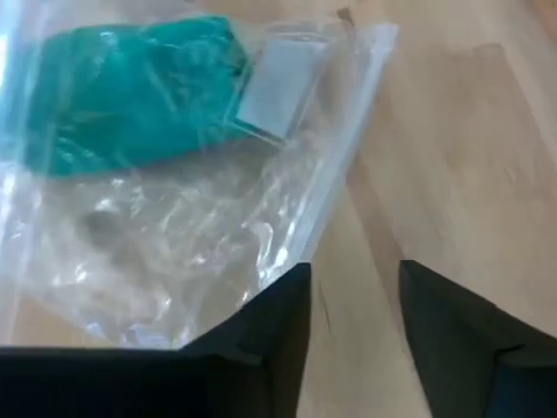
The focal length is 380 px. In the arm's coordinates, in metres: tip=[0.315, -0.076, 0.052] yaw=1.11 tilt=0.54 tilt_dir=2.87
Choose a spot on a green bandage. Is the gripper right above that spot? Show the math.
Green bandage: pixel (121, 87)
Going straight down, the gripper lands at: (359, 279)
Error right in the picture ≈ -0.109 m
Error up in the picture ≈ 0.090 m
Picture right, in the arm's axes = (cos(yaw), sin(yaw)) = (cos(1.11), sin(1.11)) = (0.445, 0.896)
Picture up, in the arm's axes = (-sin(yaw), cos(yaw)) = (-0.896, 0.445)
Move = error right × picture right + error up × picture up = -0.109 × (0.445, 0.896) + 0.090 × (-0.896, 0.445) = (-0.129, -0.058) m
New position = tip + move = (0.315, -0.076) + (-0.129, -0.058) = (0.186, -0.134) m
Length of the move = √((-0.129)² + (-0.058)²) = 0.141 m
Lined up (within 0.02 m)? 0.141 ≥ 0.02, so no
